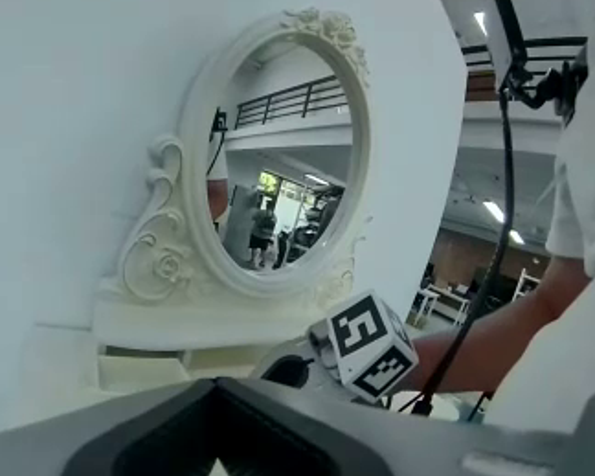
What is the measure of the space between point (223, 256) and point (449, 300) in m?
4.62

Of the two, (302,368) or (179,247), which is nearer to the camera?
(302,368)

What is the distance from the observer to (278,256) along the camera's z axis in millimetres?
809

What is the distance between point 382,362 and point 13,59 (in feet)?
2.42

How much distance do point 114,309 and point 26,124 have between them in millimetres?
402

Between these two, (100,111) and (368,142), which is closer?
(100,111)

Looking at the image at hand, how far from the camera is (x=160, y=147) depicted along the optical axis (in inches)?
18.16

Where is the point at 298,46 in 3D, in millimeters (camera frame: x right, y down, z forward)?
(30, -529, 709)

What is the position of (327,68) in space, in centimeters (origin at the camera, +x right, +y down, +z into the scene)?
(11.6, -51.3, 80.9)

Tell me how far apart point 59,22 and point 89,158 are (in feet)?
0.94

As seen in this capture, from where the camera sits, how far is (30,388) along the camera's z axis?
258mm

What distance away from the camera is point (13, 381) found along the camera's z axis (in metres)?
0.37

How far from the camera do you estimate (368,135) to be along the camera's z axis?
92.8cm

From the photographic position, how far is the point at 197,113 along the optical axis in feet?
1.58

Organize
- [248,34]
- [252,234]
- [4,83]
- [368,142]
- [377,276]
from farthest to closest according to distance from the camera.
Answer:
1. [377,276]
2. [368,142]
3. [252,234]
4. [248,34]
5. [4,83]

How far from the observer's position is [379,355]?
0.831 feet

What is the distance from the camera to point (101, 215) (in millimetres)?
451

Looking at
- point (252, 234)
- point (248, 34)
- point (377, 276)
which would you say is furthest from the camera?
point (377, 276)

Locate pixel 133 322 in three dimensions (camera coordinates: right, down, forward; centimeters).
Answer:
(-29.1, 15.7, 42.5)

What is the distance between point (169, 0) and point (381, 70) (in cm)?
76.2

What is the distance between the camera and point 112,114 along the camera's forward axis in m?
0.43

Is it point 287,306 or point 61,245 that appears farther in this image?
point 287,306

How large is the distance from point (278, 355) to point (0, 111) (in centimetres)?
63.2
